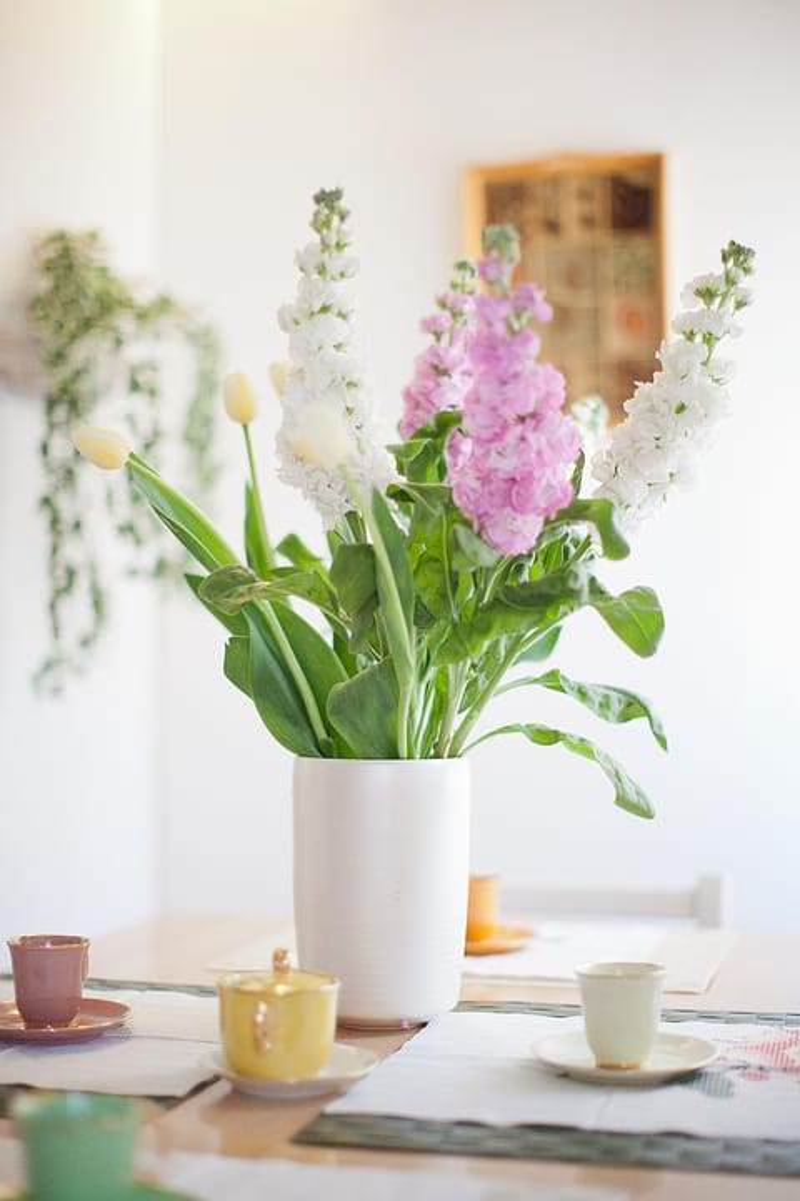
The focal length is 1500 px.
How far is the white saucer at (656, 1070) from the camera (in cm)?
93.3
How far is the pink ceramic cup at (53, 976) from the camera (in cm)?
104.8
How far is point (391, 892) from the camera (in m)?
1.077
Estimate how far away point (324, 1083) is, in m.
0.875
